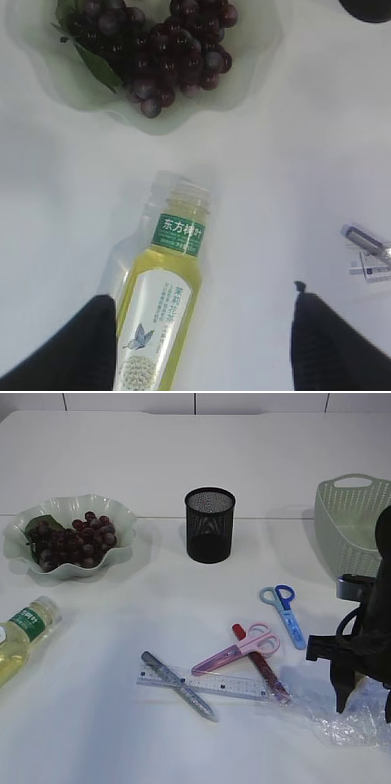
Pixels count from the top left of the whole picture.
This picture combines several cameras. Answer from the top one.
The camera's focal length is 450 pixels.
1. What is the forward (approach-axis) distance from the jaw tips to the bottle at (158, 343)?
roughly 18.6 cm
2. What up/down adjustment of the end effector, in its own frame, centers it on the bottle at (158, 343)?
down: 14.9 cm
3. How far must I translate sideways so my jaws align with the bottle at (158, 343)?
left: 3.2 cm
